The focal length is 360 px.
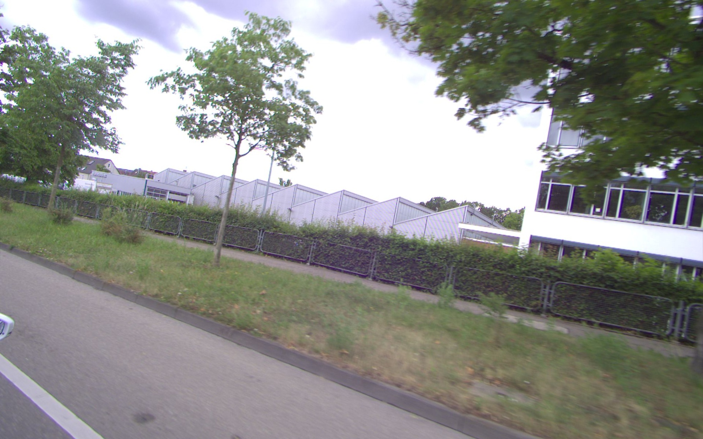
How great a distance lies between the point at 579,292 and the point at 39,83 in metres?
16.1

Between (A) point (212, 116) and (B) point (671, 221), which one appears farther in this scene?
(B) point (671, 221)

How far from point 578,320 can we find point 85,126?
16.8 m

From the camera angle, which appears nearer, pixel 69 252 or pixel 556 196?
pixel 69 252

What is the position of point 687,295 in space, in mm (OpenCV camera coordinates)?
(7241, 1372, 7834)

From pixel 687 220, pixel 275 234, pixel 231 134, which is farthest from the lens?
pixel 687 220

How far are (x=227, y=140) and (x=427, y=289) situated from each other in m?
6.71

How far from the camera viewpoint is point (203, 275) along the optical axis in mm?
6975

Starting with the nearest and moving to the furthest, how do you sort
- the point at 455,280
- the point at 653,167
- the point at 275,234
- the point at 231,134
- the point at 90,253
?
1. the point at 653,167
2. the point at 231,134
3. the point at 90,253
4. the point at 455,280
5. the point at 275,234

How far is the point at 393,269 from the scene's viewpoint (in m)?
11.4

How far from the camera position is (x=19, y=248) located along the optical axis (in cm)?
808

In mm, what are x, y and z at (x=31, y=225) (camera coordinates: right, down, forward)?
(-9379, -102, 10527)

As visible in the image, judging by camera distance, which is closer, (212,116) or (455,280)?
(212,116)

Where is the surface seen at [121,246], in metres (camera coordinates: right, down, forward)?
(-5.80, 0.41, 9.02)

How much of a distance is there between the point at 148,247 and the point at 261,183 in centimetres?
5501

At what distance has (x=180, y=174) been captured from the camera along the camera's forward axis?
78636 mm

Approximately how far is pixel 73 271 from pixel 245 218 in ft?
28.6

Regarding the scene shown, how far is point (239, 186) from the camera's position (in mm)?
63974

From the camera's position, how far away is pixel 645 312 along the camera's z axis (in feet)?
27.3

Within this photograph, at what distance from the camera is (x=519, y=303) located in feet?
30.8

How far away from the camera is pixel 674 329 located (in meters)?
7.89

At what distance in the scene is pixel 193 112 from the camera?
25.0ft

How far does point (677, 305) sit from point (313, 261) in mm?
9940
